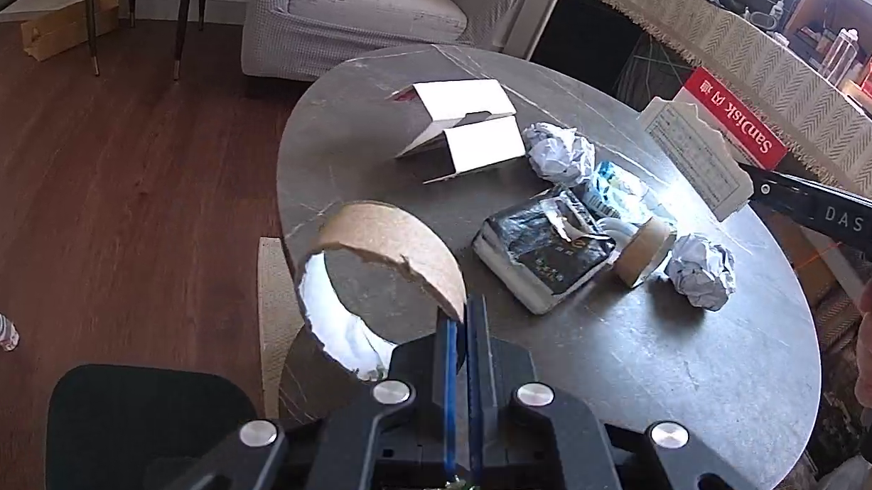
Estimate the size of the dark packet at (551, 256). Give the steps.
Actual size ≈ 5.5 cm
Edges: (510, 207), (578, 288)
Apparent size = √((578 − 510)² + (288 − 207)²) = 106 px
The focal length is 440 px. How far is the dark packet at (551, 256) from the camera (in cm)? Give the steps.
Distance from the camera = focal length × actual size / apparent size = 440 × 5.5 / 106 = 22.8 cm
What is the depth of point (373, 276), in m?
0.197
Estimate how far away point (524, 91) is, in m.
0.432
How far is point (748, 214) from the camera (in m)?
0.420
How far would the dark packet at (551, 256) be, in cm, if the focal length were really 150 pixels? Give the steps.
Distance from the camera = focal length × actual size / apparent size = 150 × 5.5 / 106 = 7.8 cm
